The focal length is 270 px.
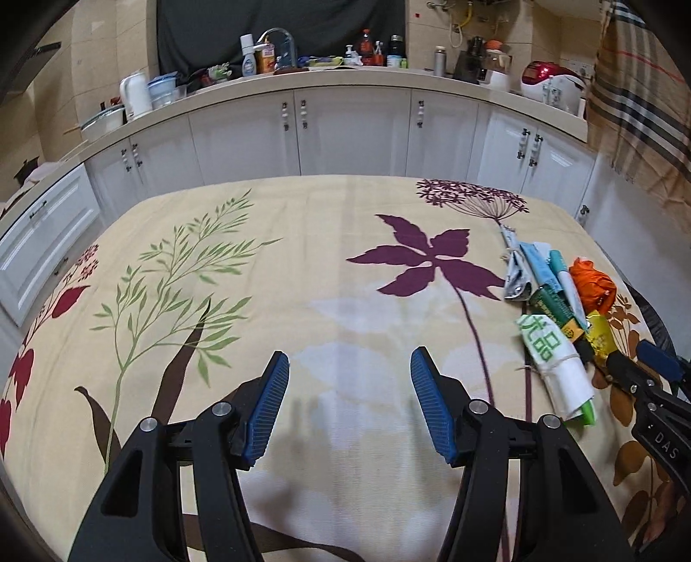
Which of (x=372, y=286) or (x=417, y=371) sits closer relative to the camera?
(x=417, y=371)

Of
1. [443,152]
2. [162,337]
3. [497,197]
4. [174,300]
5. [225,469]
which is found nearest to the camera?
[225,469]

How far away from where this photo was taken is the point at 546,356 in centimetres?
12.9

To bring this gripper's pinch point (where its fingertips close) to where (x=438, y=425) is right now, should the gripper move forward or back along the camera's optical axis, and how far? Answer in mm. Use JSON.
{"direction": "back", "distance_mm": 53}

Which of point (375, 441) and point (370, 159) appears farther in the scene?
point (370, 159)

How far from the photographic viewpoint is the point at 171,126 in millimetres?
740

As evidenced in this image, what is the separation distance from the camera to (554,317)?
0.15 m

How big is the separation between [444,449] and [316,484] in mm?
75

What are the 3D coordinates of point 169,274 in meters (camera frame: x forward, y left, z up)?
(0.210, 0.171, 0.015)

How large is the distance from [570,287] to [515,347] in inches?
2.95

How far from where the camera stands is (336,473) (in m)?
0.11

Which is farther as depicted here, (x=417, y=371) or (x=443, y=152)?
(x=443, y=152)

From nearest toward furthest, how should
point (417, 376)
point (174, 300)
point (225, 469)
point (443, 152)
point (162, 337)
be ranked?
point (225, 469)
point (417, 376)
point (162, 337)
point (174, 300)
point (443, 152)

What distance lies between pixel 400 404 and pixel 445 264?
0.419 feet

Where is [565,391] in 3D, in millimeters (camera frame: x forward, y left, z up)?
(109, -128, -60)

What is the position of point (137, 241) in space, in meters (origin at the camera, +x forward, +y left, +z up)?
(0.258, 0.275, 0.063)

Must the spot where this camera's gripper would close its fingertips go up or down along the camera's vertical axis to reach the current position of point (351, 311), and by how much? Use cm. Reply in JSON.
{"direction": "up", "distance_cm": 2.1}

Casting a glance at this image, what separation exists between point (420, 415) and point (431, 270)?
119 millimetres

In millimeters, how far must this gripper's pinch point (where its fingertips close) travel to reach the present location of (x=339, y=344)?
32

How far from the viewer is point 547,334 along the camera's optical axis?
135mm

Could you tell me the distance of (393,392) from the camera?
14.0 cm

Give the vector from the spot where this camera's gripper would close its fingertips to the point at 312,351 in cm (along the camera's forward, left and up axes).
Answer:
(2.8, 2.2, -0.3)

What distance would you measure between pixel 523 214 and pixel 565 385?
254mm

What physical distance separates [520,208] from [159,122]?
1.23 metres

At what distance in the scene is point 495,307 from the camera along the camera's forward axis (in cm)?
18.0

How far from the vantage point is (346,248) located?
0.23 meters

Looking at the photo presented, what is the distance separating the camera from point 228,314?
0.18m
